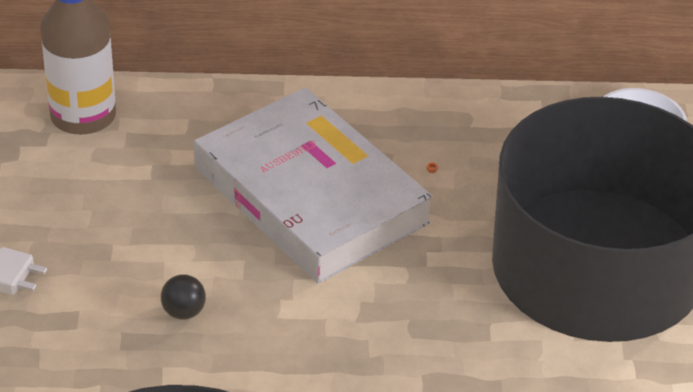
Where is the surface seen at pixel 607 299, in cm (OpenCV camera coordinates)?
(22.3, 8.8, 159.4)

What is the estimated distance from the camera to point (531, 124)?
1681mm

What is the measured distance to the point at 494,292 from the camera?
5.486 feet

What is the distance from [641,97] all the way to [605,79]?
0.430 meters

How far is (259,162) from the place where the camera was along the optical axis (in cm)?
174.0

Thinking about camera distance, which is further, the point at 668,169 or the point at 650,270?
the point at 668,169

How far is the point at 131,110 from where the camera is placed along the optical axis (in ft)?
6.042

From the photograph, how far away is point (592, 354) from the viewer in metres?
1.621

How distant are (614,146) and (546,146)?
0.217 ft

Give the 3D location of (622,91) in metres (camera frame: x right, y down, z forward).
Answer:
(0.272, -0.104, 1.840)

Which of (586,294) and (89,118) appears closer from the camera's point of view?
(586,294)

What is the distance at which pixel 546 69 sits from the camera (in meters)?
2.260

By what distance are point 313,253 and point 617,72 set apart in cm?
73.3

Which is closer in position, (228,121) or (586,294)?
(586,294)

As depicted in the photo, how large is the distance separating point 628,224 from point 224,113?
0.412m

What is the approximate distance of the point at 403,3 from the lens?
2193 mm

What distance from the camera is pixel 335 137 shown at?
1768 millimetres
